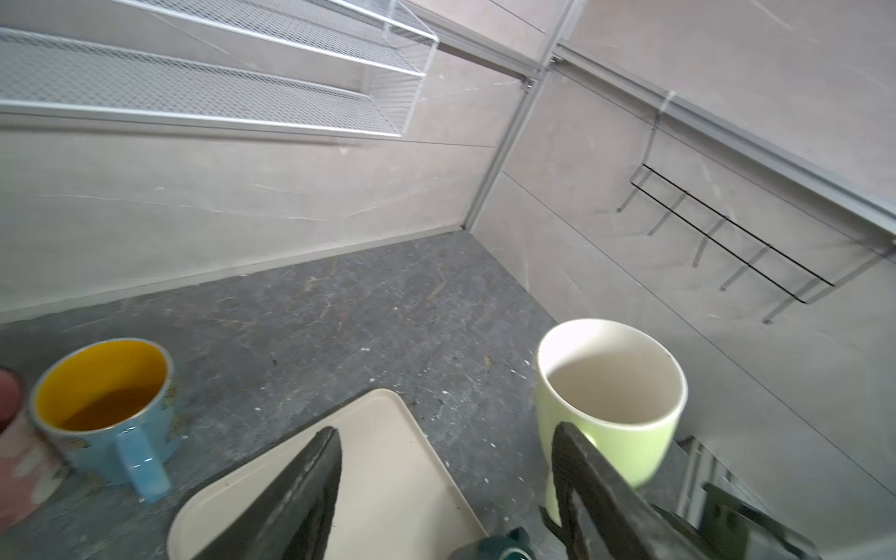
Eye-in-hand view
Sideways and up-down adjustment to point the claw at the handle at pixel 138,458?
A) right: 25.3 cm, down: 16.1 cm B) right: 25.3 cm, up: 16.1 cm C) left: 25.3 cm, down: 16.1 cm D) left: 25.3 cm, up: 16.1 cm
-> C
Approach-axis distance from fingertips to the beige tray at pixel 402,514, please.
A) 15.4 cm B) 8.9 cm C) 26.6 cm
-> A
With depth held fixed, what translation aligns the gripper with the beige tray at pixel 402,514?
A) right: 5.3 cm, up: 33.8 cm B) left: 5.3 cm, down: 33.8 cm C) left: 5.3 cm, up: 33.8 cm D) right: 5.3 cm, down: 33.8 cm
-> B
How close are the fingertips to the blue butterfly mug at pixel 101,405, distance-wise?
A) 77.1 cm B) 24.0 cm C) 43.0 cm D) 13.4 cm
-> C
Lateral offset, tool tip to the light green mug at pixel 611,380?
A) left: 12.0 cm B) right: 12.0 cm
-> B
